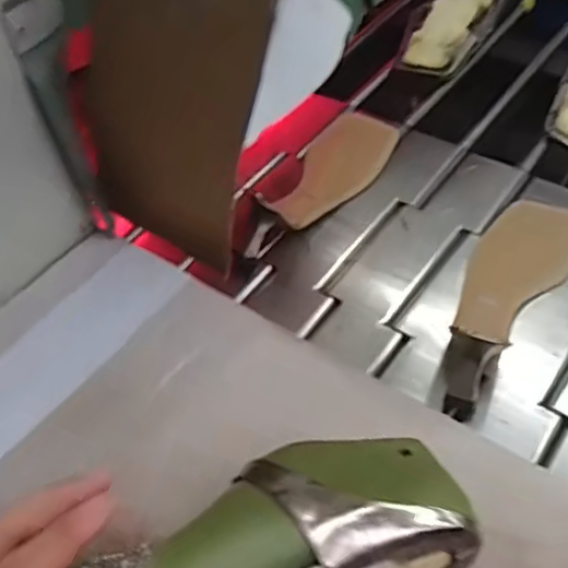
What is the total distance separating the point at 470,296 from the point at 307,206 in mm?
163

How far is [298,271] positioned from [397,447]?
23.4 cm

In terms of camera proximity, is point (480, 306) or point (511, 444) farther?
point (480, 306)

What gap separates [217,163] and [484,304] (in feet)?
0.773

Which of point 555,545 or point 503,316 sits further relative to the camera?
point 503,316

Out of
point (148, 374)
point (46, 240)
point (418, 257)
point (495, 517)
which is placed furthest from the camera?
point (418, 257)

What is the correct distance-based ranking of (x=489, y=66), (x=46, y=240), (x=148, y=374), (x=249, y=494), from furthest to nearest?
(x=489, y=66) → (x=46, y=240) → (x=148, y=374) → (x=249, y=494)

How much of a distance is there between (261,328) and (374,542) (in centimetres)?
20.6

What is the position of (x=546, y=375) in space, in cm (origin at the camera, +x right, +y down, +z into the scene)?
(19.4, 6.7, 50.7)

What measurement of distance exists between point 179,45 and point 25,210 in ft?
0.527

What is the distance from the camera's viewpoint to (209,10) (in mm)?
412

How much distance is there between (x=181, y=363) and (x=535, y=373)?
25.9 cm

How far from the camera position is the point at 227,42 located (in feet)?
1.370

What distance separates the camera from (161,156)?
1.505 feet

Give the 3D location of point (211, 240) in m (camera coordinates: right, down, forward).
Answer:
(-0.051, -0.030, 0.488)

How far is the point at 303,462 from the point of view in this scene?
38.0 cm

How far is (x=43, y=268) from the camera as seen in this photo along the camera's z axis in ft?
1.693

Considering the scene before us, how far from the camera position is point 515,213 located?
596mm

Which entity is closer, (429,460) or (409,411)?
(429,460)

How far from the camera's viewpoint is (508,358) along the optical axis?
0.517 metres

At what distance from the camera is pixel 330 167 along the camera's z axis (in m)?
0.653

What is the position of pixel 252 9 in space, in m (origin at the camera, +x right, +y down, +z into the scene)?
(-0.018, -0.158, 0.402)

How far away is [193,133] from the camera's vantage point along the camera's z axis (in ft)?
1.469
